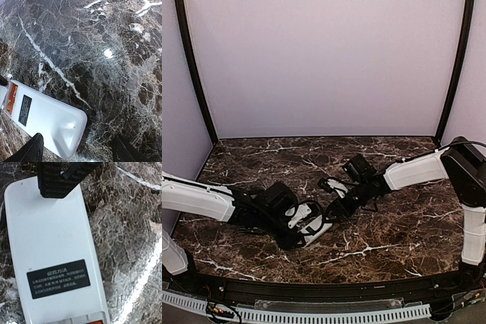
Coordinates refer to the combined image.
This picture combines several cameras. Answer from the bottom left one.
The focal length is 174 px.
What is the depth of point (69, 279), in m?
0.105
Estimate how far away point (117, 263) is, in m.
0.126
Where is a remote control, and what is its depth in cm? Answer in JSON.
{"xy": [51, 243], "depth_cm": 10.5}
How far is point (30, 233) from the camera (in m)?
0.105
